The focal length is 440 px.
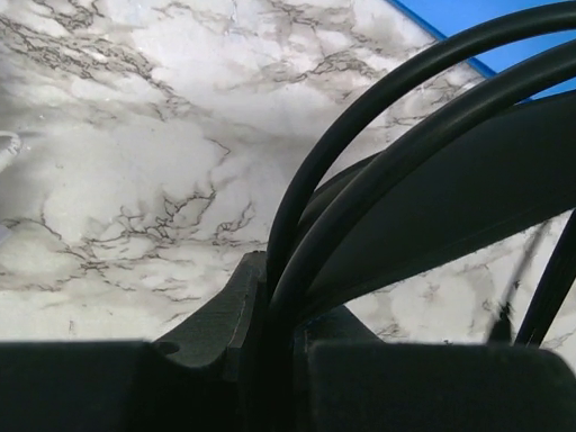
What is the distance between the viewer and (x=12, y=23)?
0.725ft

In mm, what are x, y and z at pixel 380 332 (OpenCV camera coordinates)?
(72, 90, 339)

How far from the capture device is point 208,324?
0.286 feet

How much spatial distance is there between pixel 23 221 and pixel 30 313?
55 mm

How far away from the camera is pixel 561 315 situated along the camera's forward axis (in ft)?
1.305

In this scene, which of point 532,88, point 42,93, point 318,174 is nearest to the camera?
point 532,88

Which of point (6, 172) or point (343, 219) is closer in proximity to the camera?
point (343, 219)

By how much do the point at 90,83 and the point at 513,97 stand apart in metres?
0.224

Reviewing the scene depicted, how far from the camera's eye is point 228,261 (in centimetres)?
28.7

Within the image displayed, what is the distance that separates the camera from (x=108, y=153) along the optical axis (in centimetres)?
25.0

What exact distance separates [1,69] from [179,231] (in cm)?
12.4

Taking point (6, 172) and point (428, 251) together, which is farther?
point (6, 172)

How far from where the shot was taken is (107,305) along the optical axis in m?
0.270

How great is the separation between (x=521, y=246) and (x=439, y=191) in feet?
1.041

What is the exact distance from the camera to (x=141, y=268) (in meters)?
0.271

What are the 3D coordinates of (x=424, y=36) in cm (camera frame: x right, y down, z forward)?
(9.2, -12.0, 28.9)

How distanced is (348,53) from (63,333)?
0.244 meters

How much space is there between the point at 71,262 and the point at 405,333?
9.61 inches

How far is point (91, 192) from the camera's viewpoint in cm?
25.2

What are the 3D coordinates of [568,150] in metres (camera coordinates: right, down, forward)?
(0.057, -0.013, 0.087)

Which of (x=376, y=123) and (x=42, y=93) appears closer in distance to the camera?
(x=42, y=93)

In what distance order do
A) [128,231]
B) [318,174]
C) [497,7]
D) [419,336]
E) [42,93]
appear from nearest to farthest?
1. [318,174]
2. [42,93]
3. [128,231]
4. [497,7]
5. [419,336]

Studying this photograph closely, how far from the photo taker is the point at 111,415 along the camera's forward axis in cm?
3.2
